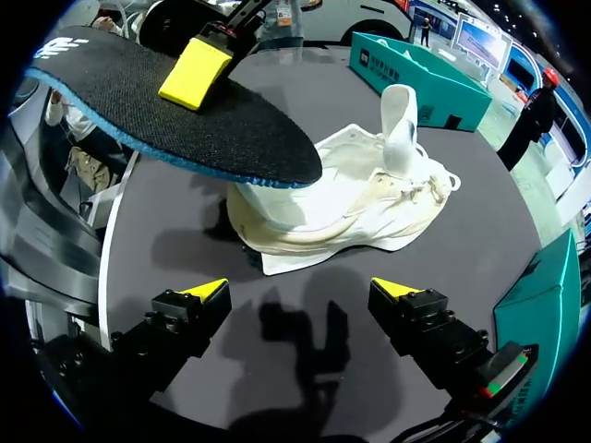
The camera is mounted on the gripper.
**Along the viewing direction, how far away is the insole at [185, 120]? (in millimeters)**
60 mm.

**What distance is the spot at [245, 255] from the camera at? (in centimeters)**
22 cm.

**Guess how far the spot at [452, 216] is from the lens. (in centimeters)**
24 cm.

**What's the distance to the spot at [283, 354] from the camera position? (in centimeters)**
17 cm.

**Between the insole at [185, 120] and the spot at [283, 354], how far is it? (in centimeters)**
22 cm.

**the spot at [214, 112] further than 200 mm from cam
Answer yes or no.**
No.

